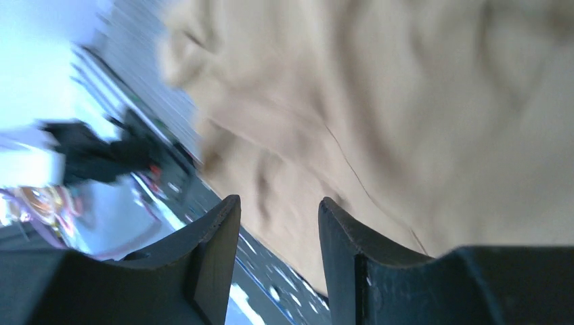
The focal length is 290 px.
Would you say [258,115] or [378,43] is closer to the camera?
[378,43]

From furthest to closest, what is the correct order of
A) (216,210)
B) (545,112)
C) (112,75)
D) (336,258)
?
(112,75) → (545,112) → (216,210) → (336,258)

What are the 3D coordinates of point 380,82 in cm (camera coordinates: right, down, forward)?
(7.2, -6.2, 21.7)

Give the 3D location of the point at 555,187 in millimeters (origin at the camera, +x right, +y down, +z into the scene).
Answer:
(153, 12, 162)

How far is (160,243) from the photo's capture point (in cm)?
8.6

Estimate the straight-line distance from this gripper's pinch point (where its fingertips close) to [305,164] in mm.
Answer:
142

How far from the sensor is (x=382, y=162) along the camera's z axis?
0.223 meters

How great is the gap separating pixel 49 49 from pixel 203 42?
433mm

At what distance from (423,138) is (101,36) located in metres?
0.596

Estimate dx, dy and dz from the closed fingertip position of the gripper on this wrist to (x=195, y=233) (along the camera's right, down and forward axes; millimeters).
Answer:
(-25, 3, -56)

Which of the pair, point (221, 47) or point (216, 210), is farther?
point (221, 47)

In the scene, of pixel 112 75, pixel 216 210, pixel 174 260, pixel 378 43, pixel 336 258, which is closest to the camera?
pixel 174 260

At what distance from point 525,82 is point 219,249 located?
195mm

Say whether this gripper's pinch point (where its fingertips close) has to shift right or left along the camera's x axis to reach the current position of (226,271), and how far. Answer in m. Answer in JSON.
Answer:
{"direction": "left", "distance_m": 0.019}

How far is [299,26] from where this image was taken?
255 mm

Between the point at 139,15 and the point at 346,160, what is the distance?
40.9 centimetres

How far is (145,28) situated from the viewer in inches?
17.72

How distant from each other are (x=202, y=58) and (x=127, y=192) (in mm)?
354

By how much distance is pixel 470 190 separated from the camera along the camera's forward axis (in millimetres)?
198

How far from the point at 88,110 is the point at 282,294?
557 millimetres

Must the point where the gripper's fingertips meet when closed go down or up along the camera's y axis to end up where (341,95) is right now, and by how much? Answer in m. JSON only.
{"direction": "up", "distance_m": 0.074}

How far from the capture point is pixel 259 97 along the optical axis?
278 mm

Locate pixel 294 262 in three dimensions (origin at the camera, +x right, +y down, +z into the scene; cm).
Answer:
(1.3, 11.4, 34.8)

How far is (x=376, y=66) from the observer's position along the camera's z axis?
217 mm

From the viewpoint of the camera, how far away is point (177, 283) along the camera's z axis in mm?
60

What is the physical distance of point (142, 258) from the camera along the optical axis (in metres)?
0.069

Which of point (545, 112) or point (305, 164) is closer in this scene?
point (545, 112)
